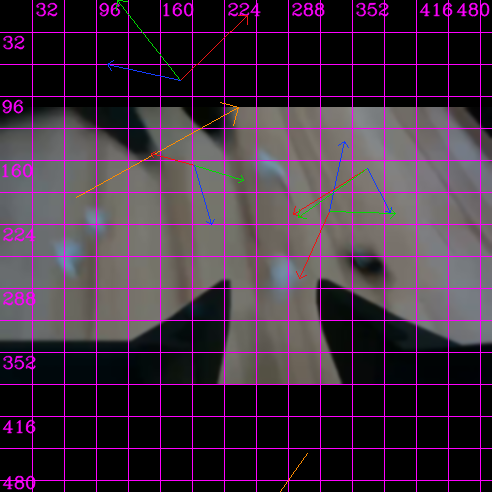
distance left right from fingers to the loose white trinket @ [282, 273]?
Right: 1.7 centimeters.

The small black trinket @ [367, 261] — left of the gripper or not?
No.

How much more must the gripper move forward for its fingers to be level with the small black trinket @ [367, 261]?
8.9 centimeters.

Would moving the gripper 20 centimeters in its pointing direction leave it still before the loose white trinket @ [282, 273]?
No.

